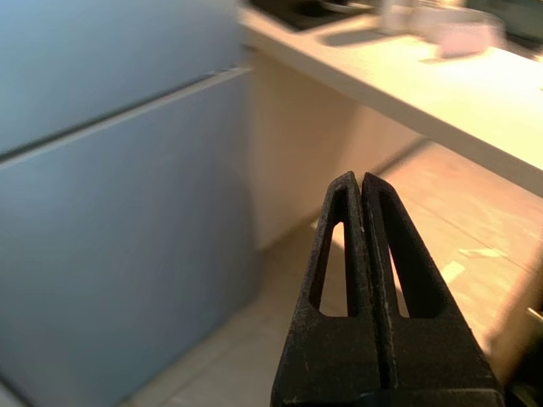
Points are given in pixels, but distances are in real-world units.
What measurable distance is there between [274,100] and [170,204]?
1.141 feet

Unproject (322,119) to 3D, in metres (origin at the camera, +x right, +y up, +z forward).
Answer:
(0.143, 0.234, 1.181)

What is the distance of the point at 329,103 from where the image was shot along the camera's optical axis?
1162mm

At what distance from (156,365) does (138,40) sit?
0.814 metres

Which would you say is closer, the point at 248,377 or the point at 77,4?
the point at 77,4

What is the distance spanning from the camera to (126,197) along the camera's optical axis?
0.788 metres

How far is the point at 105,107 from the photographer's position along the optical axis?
676 mm

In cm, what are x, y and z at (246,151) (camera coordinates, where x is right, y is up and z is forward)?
(-5.0, 11.4, 94.3)

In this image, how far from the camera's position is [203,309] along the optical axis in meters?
1.136

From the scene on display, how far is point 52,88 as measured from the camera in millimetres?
613

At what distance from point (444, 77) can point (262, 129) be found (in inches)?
18.57

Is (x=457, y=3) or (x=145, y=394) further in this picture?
(x=145, y=394)

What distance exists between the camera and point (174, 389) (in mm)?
1146

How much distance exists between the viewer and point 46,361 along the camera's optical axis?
87.4 centimetres

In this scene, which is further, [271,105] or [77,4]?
[271,105]

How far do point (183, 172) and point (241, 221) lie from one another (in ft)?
0.822

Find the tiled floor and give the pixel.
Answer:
[428, 226]

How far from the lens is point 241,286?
1212mm
